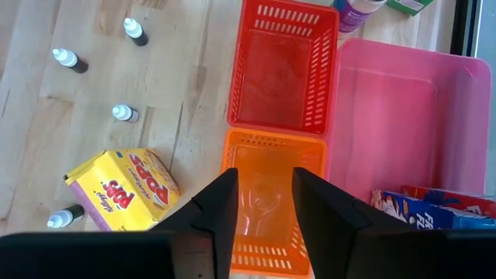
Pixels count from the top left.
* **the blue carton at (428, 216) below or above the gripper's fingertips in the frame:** below
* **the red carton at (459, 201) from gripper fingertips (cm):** 26.1
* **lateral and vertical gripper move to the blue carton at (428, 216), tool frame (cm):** 16.6 to the right / 10.1 down
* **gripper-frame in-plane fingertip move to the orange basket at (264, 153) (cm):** 1.1 to the right / 7.8 down
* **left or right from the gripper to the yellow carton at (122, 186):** left
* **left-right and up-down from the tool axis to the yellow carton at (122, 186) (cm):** 10.8 to the left / 4.8 down
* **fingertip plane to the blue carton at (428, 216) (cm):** 10.6
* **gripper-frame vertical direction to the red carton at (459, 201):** down
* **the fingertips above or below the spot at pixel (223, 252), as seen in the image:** above
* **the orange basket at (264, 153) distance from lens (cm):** 33.0
